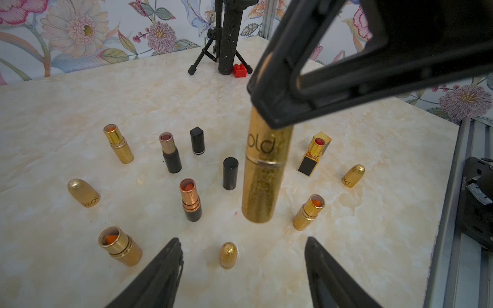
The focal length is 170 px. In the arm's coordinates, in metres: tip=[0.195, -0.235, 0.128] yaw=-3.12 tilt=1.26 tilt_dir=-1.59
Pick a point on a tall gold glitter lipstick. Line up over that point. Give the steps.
Tall gold glitter lipstick: pixel (262, 170)
Where the gripper would land: (232, 289)
Offset right in the picture: about 0.003 m
Offset up in the picture: about 0.017 m
Picture right, in the arm's axes = (cos(yaw), sin(yaw)) = (cos(-3.12), sin(-3.12)) = (-1.000, -0.022)
Picture up, in the arm's axes = (-sin(yaw), cos(yaw)) = (0.022, -1.000)
Move = offset right * picture right + offset up * picture up = 0.003 * (-1.000, -0.022) + 0.017 * (0.022, -1.000) = (-0.003, -0.017) m
Target = tip + move = (0.195, -0.235) + (-0.003, -0.017) = (0.192, -0.252) m
Length of the move = sqrt((-0.003)^2 + (-0.017)^2) = 0.017 m
Already lined up (within 0.02 m)? 0.017 < 0.02, so yes
